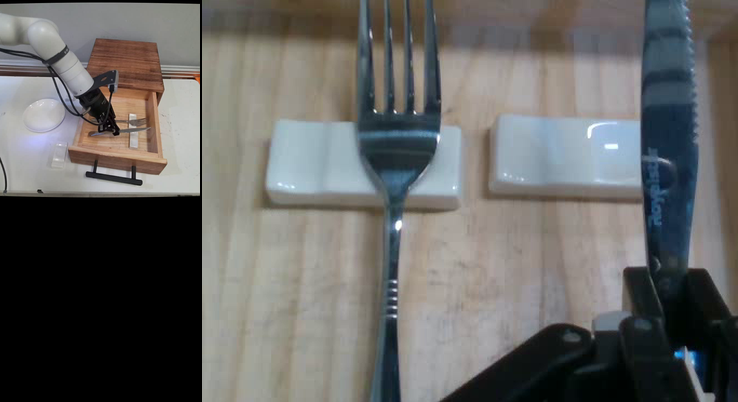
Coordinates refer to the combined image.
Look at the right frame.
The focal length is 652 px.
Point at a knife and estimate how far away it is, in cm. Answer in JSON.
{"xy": [670, 146], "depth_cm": 17.9}
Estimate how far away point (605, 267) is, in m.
0.275
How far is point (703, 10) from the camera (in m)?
0.290
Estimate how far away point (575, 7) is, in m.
0.285
